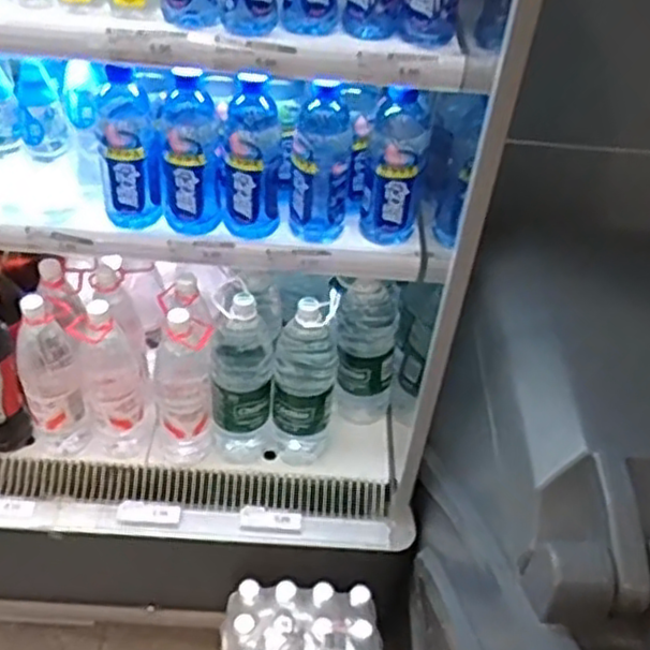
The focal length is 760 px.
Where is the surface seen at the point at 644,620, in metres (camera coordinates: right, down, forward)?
(0.303, 0.280, 0.714)

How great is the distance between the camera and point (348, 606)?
4.045 feet

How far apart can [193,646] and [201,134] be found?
38.84 inches

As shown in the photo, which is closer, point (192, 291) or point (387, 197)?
point (387, 197)

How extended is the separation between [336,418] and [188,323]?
411 millimetres

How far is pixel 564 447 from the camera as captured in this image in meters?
0.825

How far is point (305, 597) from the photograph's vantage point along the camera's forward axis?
1.245m

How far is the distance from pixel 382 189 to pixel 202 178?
0.265 m

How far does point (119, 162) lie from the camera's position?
3.580ft

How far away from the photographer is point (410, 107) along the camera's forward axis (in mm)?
1085

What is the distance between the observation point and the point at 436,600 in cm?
109.5

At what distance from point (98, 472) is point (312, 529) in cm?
39.7

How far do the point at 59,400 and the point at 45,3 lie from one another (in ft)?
1.995

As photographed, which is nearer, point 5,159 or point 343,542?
point 5,159

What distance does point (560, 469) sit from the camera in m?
0.805

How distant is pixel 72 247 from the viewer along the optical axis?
1171mm

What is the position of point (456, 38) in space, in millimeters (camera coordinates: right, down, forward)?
(172, -376, 1009)

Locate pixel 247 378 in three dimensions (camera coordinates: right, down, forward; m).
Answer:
(-0.130, 0.089, 1.261)

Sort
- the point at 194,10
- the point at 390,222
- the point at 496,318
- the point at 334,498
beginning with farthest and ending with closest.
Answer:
the point at 334,498 → the point at 390,222 → the point at 496,318 → the point at 194,10

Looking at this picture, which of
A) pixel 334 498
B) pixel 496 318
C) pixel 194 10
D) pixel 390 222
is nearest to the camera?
pixel 194 10

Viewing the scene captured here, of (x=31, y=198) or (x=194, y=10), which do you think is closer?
(x=194, y=10)

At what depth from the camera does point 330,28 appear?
0.984 meters

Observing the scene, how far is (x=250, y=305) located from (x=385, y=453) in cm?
41.8
